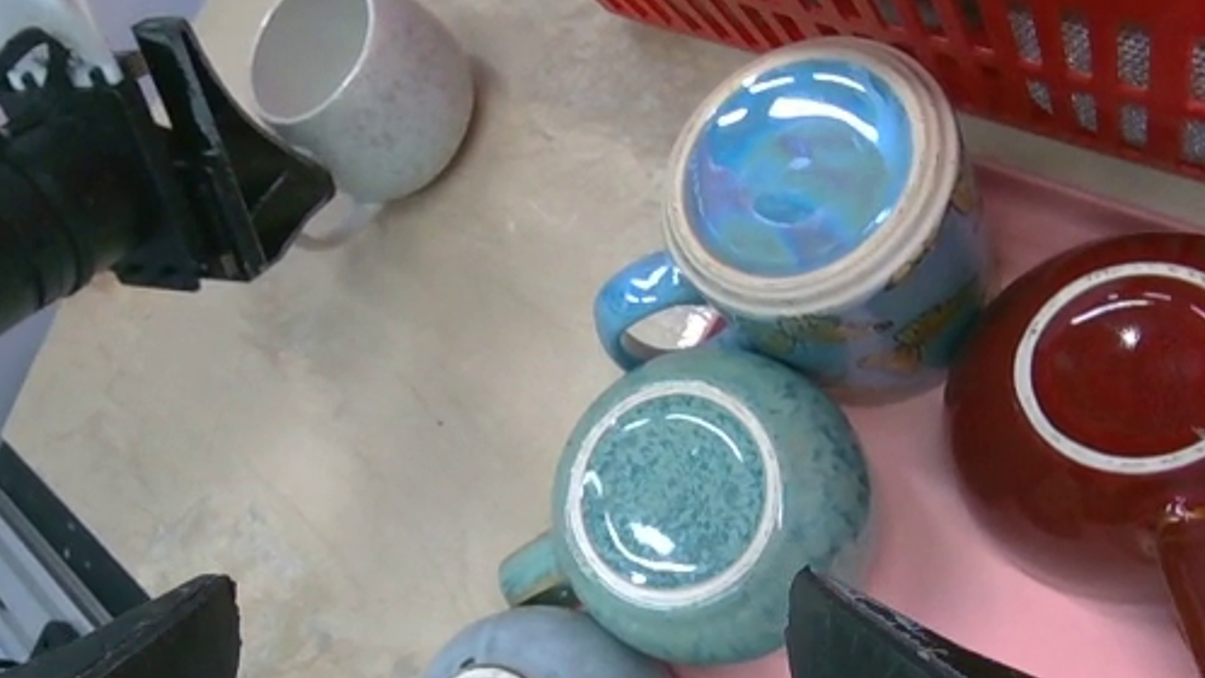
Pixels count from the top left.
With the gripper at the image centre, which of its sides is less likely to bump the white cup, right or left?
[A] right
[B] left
[A] right
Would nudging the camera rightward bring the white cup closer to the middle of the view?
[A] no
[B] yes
[A] no
